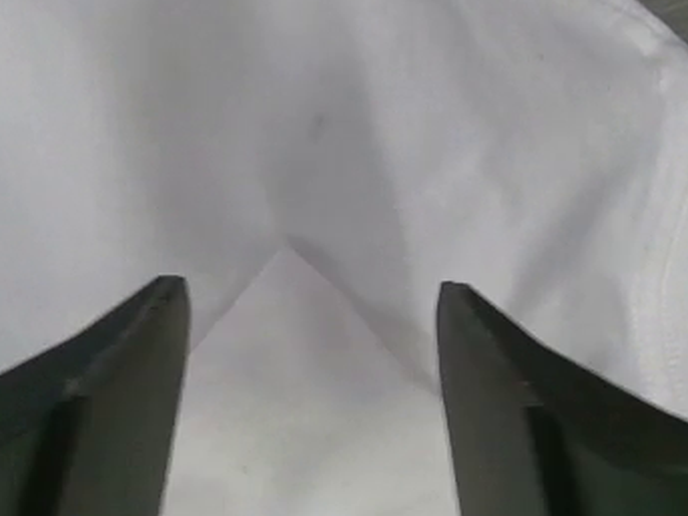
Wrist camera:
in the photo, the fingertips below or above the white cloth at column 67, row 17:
below
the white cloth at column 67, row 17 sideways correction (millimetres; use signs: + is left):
+57
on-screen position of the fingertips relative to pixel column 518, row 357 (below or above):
above
